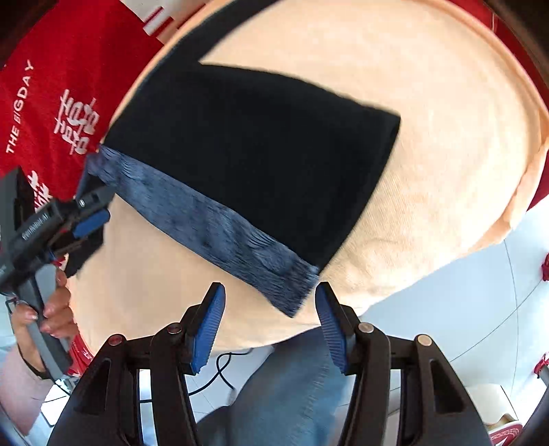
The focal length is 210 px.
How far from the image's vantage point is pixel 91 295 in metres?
0.27

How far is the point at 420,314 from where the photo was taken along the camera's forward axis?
19.28 inches

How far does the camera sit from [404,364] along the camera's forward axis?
6.1 cm

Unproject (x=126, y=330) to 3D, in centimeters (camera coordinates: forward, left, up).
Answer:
(22.0, 19.5, -13.2)

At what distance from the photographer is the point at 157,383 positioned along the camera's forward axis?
0.150 ft

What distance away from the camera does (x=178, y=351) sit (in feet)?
0.21

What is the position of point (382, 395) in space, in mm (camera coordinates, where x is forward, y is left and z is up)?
(41, -33, -47)

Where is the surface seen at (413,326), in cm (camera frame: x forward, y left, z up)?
(49.7, -44.5, -28.6)

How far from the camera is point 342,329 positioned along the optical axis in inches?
2.94

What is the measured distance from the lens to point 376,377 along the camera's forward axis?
0.05 metres

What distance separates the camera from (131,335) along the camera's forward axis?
8.47 inches

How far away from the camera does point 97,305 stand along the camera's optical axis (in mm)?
262

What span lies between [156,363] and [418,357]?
0.09 meters
